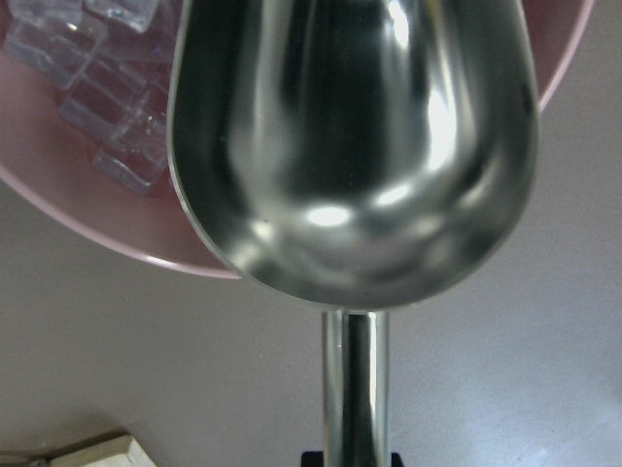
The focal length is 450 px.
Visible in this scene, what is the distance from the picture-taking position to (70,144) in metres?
0.182

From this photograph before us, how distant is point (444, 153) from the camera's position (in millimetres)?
124

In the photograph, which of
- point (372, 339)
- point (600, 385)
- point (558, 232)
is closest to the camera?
point (372, 339)

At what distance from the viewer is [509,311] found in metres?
0.308

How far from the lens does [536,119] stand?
0.439 ft

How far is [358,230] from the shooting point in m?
0.123

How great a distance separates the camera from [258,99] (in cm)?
11.9

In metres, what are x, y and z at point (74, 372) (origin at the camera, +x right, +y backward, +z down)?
(-0.147, -0.277, 0.086)

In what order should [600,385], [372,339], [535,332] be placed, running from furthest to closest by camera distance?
[600,385], [535,332], [372,339]

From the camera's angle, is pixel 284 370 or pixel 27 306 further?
pixel 284 370

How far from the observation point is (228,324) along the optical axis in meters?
0.278

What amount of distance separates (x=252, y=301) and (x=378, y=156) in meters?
0.174

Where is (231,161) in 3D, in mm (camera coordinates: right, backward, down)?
(-22, -122, -19)

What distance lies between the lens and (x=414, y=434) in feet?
1.124

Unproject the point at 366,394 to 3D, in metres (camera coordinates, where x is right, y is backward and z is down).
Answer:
(0.014, -0.111, 0.040)

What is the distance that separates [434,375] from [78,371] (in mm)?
236

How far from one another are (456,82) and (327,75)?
35 millimetres

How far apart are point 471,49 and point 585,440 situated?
0.389m

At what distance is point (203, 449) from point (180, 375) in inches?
2.73

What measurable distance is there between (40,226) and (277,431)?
205 mm

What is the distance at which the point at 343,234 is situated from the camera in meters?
0.123

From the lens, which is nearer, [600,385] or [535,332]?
[535,332]

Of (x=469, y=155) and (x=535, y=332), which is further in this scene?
(x=535, y=332)
